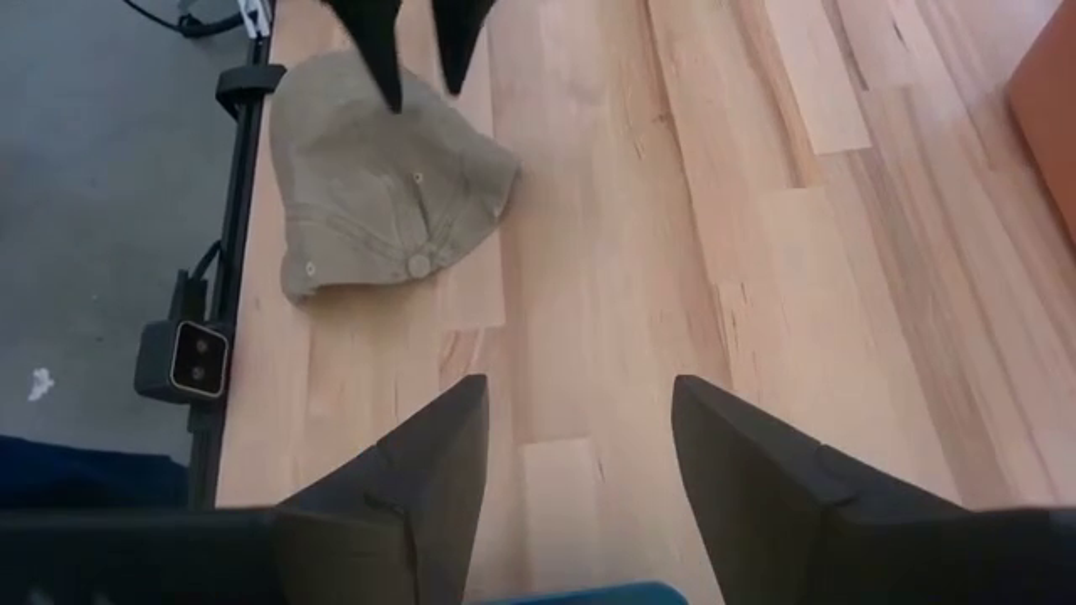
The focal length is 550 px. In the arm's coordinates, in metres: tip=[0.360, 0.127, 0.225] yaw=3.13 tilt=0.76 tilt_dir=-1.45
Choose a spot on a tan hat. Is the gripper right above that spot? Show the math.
Tan hat: at (394, 182)
Where the gripper would land: (602, 486)
Gap right in the picture ~ -0.134 m
Gap up in the picture ~ 0.199 m
Picture right, in the arm's axes = (cos(yaw), sin(yaw)) = (cos(3.13), sin(3.13)) = (-1.000, 0.012)
Picture up, in the arm's axes = (-sin(yaw), cos(yaw)) = (-0.012, -1.000)
Move = gap right * picture right + gap up * picture up = -0.134 * (-1.000, 0.012) + 0.199 * (-0.012, -1.000) = (0.132, -0.201) m
New position = tip + move = (0.360, 0.127) + (0.132, -0.201) = (0.492, -0.074) m
Distance to move = sqrt(0.132**2 + (-0.201)**2) = 0.240 m
Lined up (within 0.02 m)? 0.240 >= 0.02, so no
